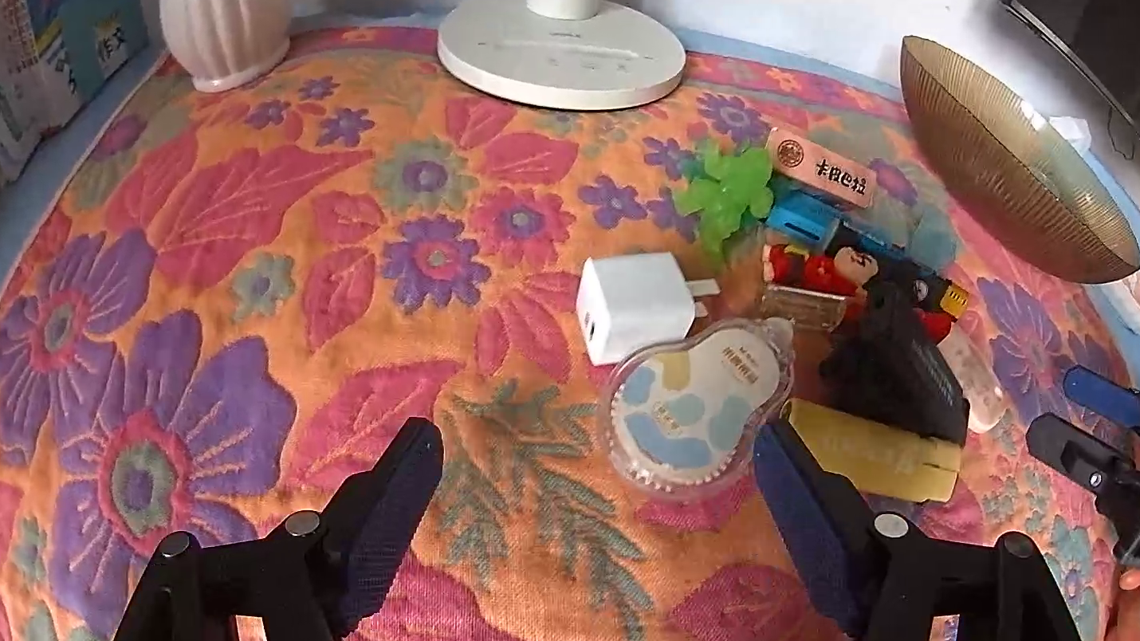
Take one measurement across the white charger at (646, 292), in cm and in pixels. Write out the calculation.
Actual span: about 2.8 cm
Endpoints: (643, 254), (652, 344)
Span in pixels = sqrt((652 - 643)^2 + (344 - 254)^2) = 90 px
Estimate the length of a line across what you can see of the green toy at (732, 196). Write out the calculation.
Actual span: about 3.7 cm
Endpoints: (697, 156), (755, 222)
Span in pixels = sqrt((755 - 697)^2 + (222 - 156)^2) = 88 px
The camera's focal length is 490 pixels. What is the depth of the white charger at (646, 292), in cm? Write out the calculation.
Depth = focal length * actual span / span in pixels = 490 * 2.8 / 90 = 15.2 cm
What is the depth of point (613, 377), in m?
0.14
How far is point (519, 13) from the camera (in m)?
0.29
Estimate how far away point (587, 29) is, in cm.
28.4
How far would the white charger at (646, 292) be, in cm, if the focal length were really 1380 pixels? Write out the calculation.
Depth = focal length * actual span / span in pixels = 1380 * 2.8 / 90 = 42.9 cm
